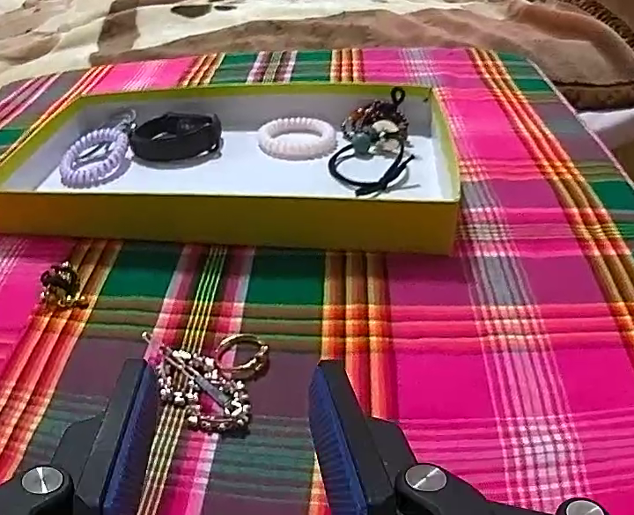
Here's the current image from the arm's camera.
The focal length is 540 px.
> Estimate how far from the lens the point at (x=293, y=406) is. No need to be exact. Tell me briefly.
It's roughly 21 cm from the lens.
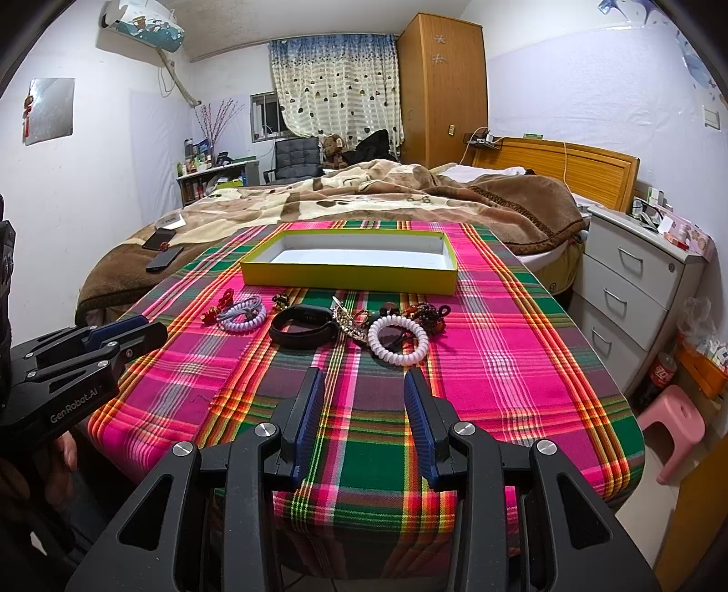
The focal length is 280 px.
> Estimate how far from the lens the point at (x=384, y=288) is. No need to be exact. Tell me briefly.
It's roughly 34 cm from the lens.
